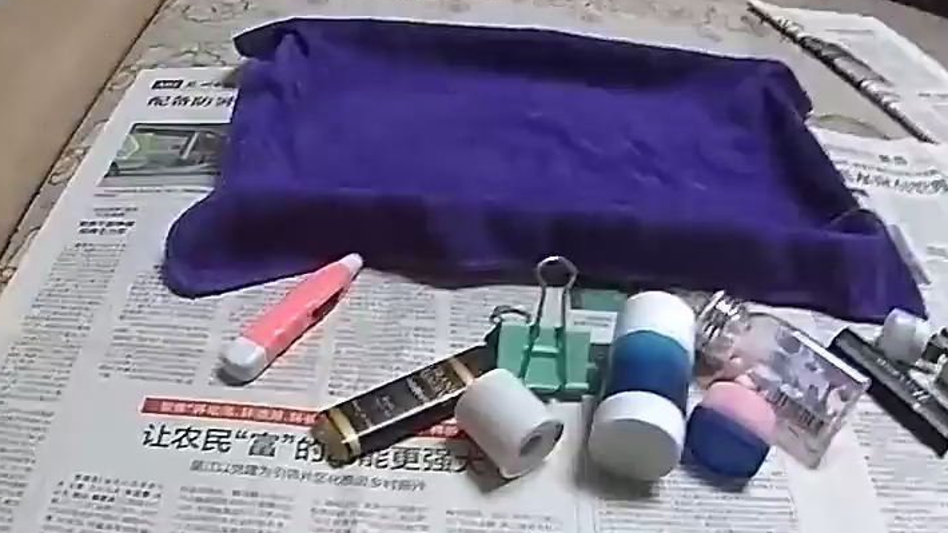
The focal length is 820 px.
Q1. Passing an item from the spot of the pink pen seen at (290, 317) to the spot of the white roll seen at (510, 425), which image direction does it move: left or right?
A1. right

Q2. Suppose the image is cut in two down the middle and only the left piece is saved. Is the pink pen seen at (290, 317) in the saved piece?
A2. yes

